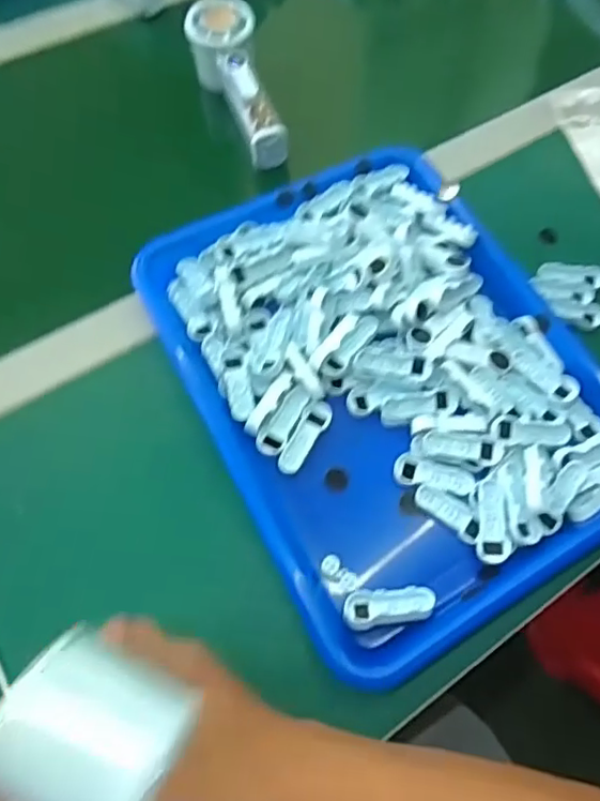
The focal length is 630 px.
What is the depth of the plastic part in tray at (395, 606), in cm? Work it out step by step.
Edge pixels: (342, 614), (436, 597)
Real span ≈ 5.5 cm
Span in the image = √((436 − 342)² + (614 − 597)²) = 96 px
Distance = focal length × real span ÷ span in the image = 630 × 5.5 ÷ 96 = 36.1 cm
